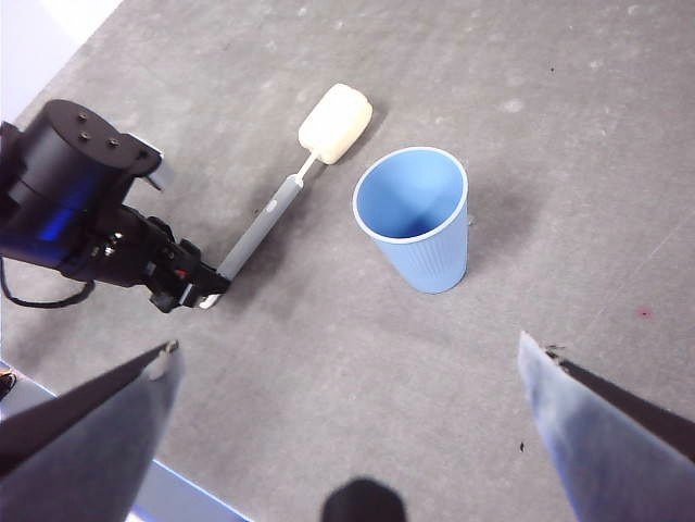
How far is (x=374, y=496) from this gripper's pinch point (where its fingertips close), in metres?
0.037

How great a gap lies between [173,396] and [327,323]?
0.312 metres

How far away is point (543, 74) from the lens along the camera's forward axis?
1.646 feet

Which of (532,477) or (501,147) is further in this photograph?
(501,147)

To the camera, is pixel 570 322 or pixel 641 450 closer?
pixel 641 450

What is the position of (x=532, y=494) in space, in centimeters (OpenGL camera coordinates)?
(11.6, -15.5, -32.4)

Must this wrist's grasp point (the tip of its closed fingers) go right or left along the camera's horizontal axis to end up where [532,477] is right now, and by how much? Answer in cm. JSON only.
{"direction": "right", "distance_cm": 11.8}

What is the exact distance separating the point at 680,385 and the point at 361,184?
0.844 feet

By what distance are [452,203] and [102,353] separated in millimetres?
371

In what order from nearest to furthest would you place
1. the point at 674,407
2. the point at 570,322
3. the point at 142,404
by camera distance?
the point at 142,404 < the point at 674,407 < the point at 570,322

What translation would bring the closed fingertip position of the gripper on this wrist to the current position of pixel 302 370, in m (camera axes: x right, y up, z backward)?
(-0.046, -0.069, -0.284)

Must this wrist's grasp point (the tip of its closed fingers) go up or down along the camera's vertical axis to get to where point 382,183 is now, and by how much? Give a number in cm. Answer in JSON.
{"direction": "up", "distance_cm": 8.5}

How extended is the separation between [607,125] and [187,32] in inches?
24.34

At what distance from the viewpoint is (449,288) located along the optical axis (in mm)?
413

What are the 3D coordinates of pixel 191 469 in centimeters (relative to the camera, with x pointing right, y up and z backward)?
(-13.5, -17.2, -40.3)

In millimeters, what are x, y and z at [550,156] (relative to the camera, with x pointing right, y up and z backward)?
(178, 95, -451)

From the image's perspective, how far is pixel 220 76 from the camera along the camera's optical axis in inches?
26.34

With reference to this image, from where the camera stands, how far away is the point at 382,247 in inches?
13.74

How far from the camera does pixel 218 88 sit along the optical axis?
65.7cm

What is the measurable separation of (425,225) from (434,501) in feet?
0.712

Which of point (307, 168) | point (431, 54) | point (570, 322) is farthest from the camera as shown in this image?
point (431, 54)

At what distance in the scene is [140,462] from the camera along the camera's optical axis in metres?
0.106

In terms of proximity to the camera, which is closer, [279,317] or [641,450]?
[641,450]

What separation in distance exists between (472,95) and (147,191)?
0.394m

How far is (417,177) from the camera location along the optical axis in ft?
1.256

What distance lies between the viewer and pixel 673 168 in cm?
40.8

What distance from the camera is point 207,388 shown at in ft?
1.430
